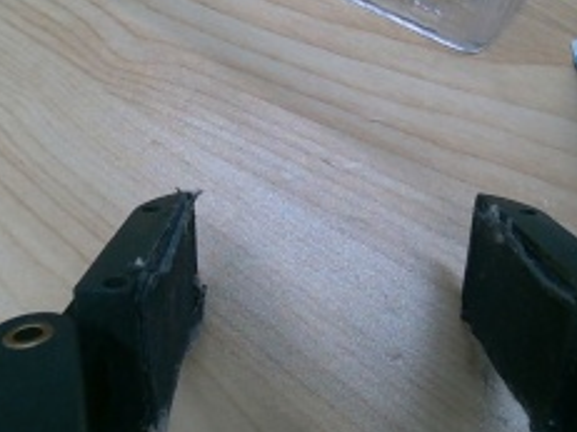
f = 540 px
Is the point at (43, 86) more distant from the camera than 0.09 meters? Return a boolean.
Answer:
True
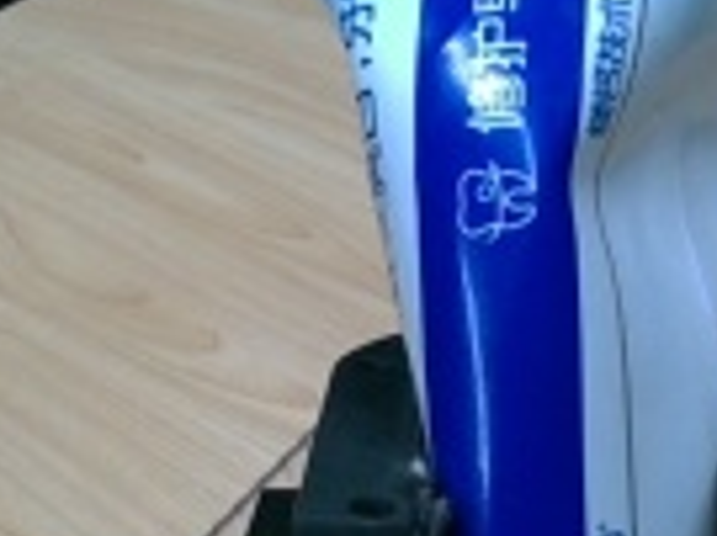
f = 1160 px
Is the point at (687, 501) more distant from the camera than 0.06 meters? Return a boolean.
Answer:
True
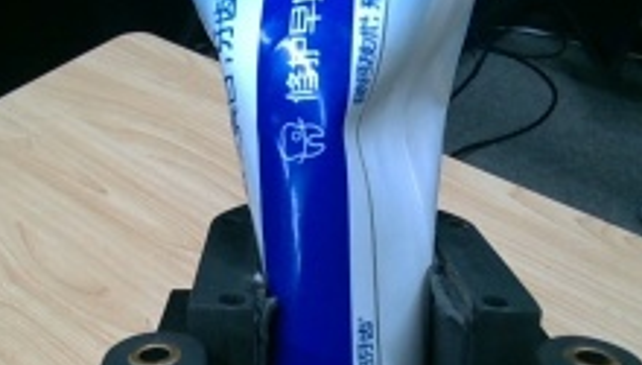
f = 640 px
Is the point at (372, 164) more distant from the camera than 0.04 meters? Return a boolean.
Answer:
True
